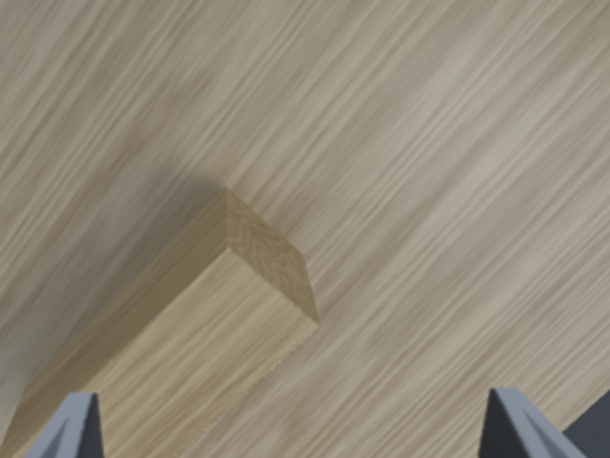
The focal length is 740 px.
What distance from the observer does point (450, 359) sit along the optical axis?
0.34m

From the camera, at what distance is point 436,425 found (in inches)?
13.73

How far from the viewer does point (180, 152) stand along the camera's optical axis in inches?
11.21

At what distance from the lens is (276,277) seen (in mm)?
254

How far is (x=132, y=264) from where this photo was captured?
0.30 meters

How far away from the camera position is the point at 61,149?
279mm

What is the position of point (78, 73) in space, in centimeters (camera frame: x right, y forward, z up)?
(-8.4, 26.9, 5.8)

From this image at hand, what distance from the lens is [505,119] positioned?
0.964 ft

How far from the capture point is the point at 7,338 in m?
0.31

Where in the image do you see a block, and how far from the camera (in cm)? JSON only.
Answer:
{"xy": [175, 346], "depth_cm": 24.9}
